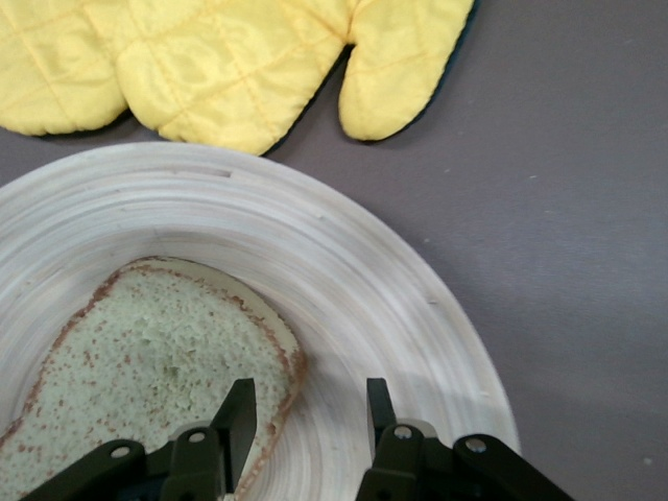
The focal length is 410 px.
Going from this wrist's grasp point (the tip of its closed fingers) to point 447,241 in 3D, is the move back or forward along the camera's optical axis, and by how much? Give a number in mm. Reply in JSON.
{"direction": "forward", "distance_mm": 43}

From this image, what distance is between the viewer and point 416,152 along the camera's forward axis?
208mm

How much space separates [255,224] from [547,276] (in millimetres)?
146

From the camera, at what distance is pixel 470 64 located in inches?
8.12

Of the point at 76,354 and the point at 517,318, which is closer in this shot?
the point at 76,354

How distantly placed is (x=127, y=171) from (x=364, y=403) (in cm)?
14.9

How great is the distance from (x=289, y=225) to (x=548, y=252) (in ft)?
0.43

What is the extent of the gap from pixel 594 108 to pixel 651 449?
17.2 centimetres

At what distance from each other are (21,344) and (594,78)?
314 millimetres

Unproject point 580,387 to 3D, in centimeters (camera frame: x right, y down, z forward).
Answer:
(12.2, 6.8, 20.1)

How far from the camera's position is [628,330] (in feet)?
0.65

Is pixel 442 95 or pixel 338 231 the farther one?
pixel 442 95

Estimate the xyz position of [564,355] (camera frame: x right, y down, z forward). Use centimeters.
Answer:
(11.4, 5.2, 20.1)

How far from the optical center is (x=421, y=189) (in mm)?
208

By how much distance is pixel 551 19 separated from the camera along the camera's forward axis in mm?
203

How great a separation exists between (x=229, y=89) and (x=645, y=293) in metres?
0.23

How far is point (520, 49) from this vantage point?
0.20m

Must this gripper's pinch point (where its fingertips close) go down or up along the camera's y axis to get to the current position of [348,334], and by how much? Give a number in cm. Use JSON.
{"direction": "up", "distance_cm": 2.3}

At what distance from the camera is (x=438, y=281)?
163 mm

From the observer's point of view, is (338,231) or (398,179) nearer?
(338,231)

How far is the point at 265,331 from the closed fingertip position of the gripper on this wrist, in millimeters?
34

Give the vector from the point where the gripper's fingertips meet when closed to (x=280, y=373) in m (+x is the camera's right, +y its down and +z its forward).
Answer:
(-0.014, -0.007, 0.013)

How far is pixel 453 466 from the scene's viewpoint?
10.7cm

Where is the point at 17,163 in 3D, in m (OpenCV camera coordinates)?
(-0.177, -0.049, 0.222)

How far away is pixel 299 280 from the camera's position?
0.598 feet
